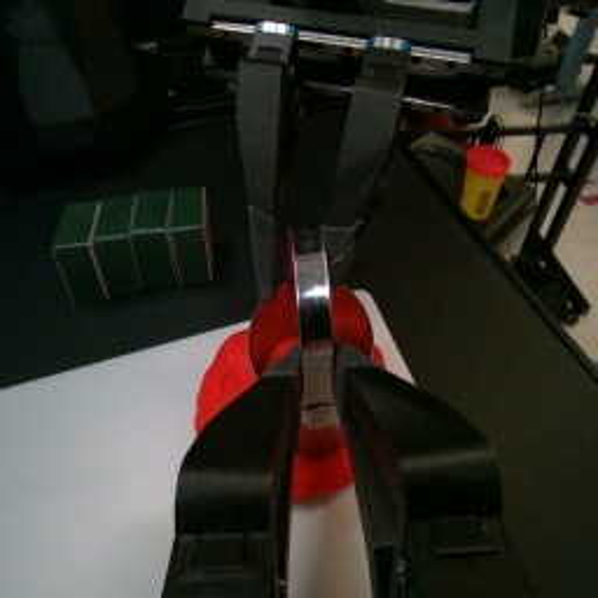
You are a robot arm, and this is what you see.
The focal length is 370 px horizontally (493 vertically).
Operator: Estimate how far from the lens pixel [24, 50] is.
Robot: 291 millimeters.
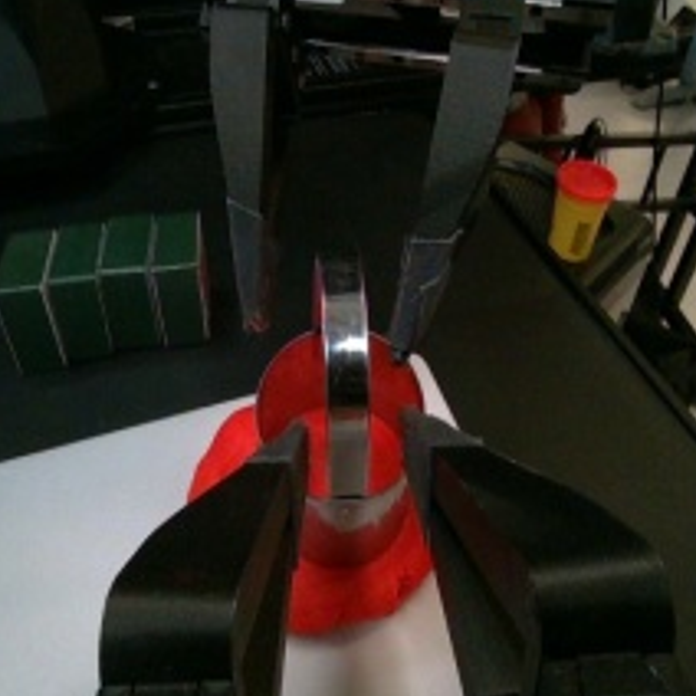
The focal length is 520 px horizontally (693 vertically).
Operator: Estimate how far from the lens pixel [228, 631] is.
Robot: 69 millimeters.
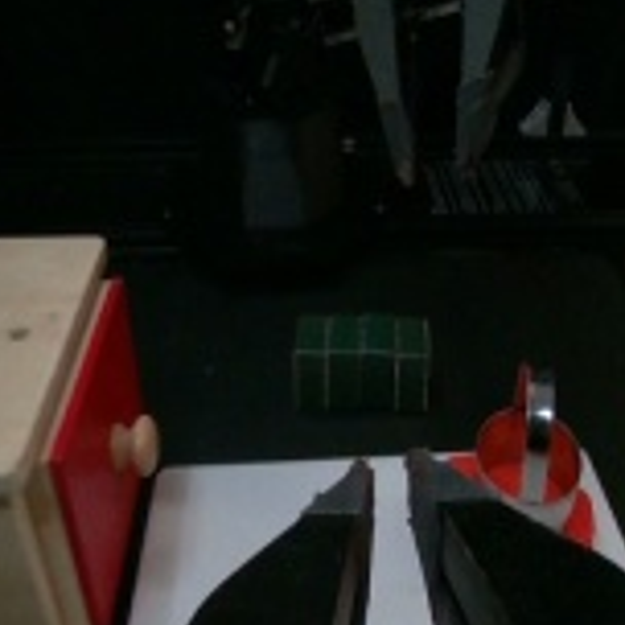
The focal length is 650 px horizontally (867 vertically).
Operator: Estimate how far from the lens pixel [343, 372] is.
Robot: 426 millimeters.
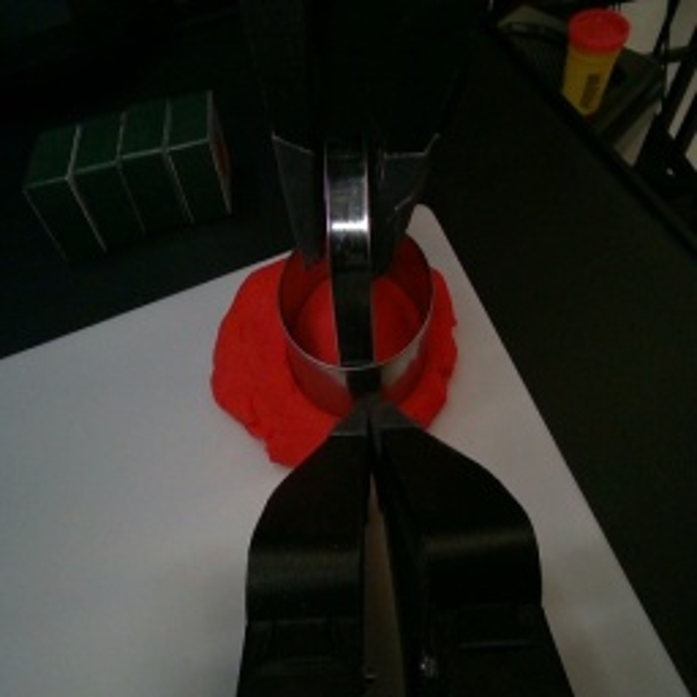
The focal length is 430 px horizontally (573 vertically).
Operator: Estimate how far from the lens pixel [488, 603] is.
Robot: 71 millimeters.
